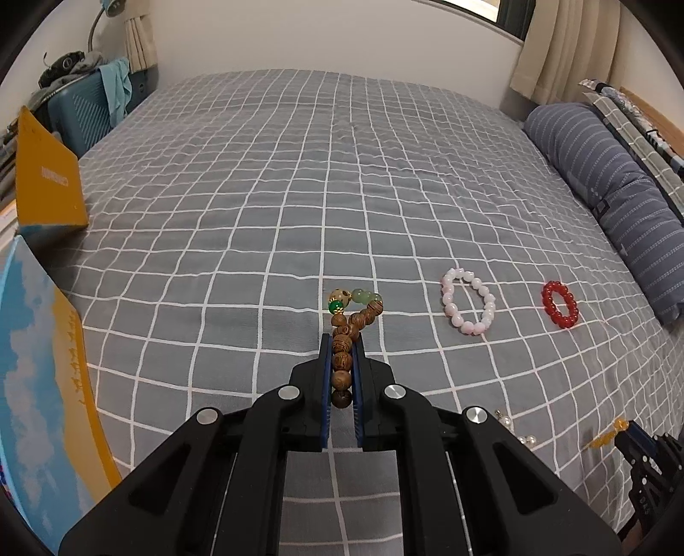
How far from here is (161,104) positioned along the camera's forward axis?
559mm

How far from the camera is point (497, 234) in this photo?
33.2 cm

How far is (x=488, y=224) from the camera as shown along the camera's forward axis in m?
0.346

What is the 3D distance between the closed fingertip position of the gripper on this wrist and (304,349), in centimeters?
6.8

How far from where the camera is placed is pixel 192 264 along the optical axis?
23.2cm

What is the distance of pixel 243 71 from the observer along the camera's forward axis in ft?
2.191

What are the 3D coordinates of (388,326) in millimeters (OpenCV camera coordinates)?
(40, 37, 213)

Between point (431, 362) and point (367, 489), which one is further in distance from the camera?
point (431, 362)

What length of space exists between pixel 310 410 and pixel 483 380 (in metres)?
0.178

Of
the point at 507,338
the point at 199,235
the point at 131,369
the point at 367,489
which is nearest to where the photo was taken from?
the point at 367,489

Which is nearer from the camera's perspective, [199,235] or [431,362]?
[431,362]

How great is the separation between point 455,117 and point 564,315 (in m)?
0.698

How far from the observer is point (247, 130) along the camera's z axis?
1.536ft

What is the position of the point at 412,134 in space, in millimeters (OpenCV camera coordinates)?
(170, -346, 536)

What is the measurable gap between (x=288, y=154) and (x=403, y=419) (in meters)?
0.438

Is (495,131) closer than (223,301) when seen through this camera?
No

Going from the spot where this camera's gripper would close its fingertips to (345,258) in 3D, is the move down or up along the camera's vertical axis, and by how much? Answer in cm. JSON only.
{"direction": "up", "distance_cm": 5.6}

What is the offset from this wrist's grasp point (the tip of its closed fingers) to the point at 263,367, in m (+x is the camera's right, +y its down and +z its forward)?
(-0.056, 0.028, 0.048)

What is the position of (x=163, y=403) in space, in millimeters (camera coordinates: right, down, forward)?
(-129, 89, 145)

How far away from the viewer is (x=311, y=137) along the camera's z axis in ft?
1.505

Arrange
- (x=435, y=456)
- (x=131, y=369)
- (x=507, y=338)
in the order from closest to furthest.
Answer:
(x=435, y=456)
(x=131, y=369)
(x=507, y=338)

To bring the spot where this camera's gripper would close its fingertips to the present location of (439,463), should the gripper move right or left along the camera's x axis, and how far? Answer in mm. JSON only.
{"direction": "right", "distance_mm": 22}

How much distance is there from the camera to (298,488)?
0.127 meters

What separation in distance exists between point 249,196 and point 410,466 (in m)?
0.337

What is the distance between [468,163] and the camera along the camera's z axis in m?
0.493

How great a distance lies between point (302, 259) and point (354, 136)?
0.366m

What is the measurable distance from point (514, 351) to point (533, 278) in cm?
13.6
